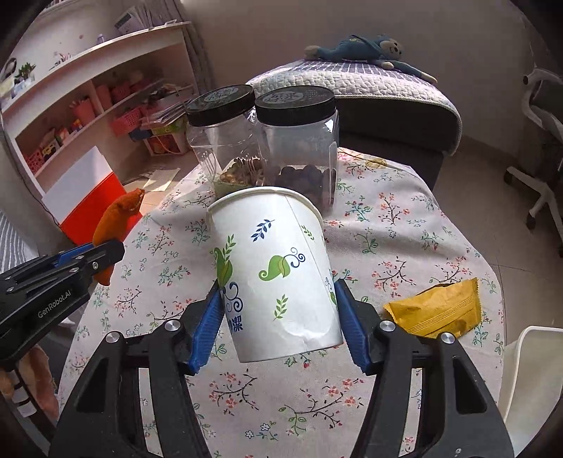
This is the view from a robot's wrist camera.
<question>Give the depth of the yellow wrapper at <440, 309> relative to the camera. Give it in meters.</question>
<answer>0.170 m</answer>
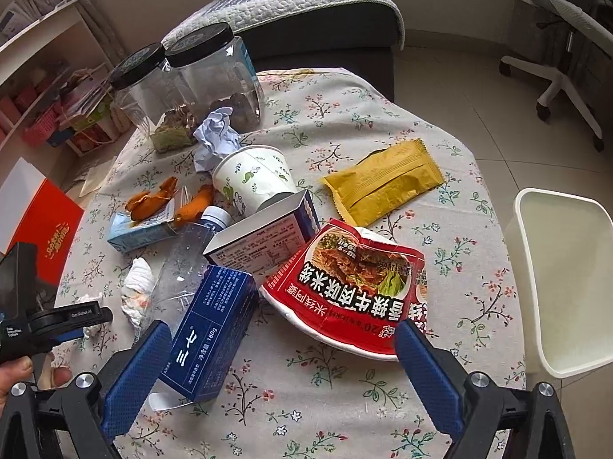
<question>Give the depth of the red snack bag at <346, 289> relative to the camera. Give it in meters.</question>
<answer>0.190 m</answer>
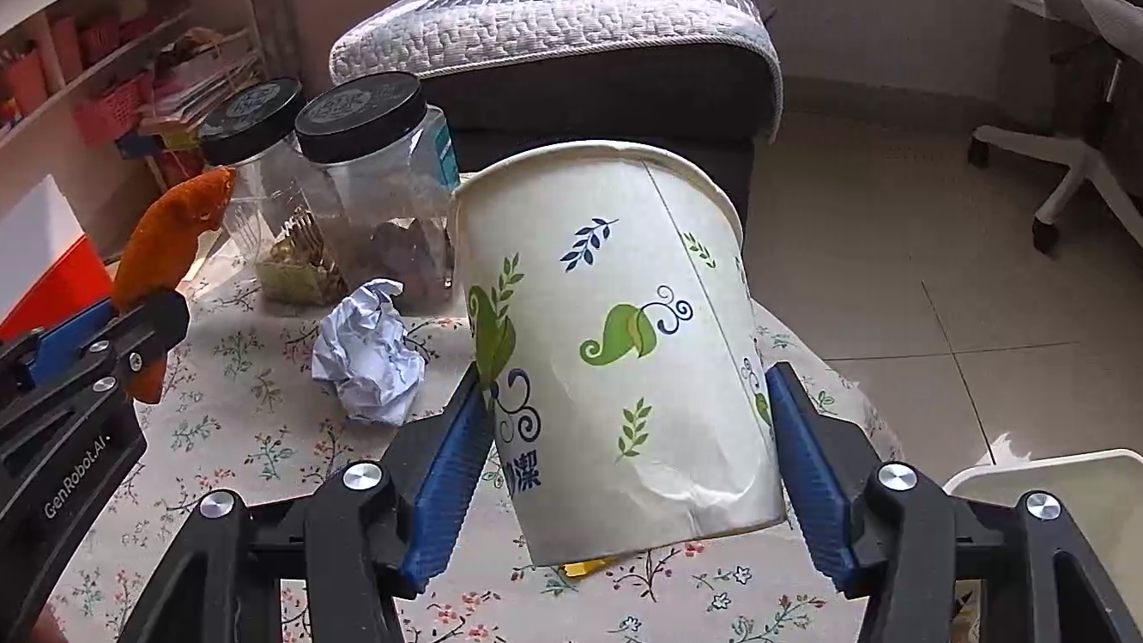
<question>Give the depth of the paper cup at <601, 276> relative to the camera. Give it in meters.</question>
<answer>0.096 m</answer>
